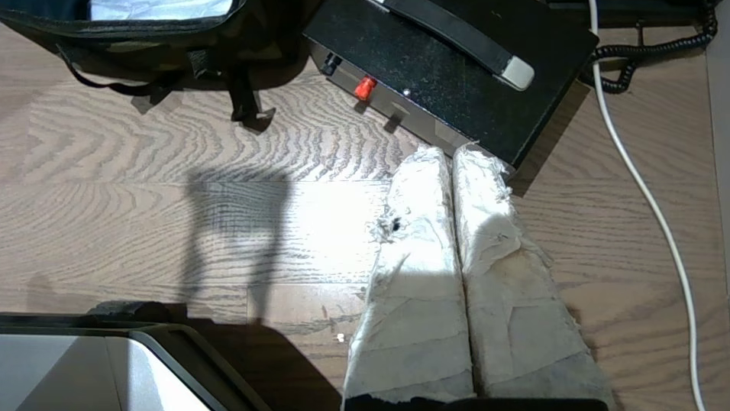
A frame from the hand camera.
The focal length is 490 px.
Find the distance between the spot at <250, 341> and the camera.
Answer:
64 cm
Report the depth value at the spot at <151, 148>.
Answer:
68 cm
What distance separates the spot at <183, 370> from the camera?
Answer:
39 cm
How far from the camera would you say the spot at <714, 240> is?
Answer:
58 cm
Give the 3D distance separating the spot at <183, 370> and the spot at <250, 341>.
Answer:
26 cm
How much distance separates the camera from the spot at <87, 228>?
Answer:
68 cm
How far apart, point to point, are the spot at <87, 228> and the spot at <637, 118>?
Answer:
74 cm
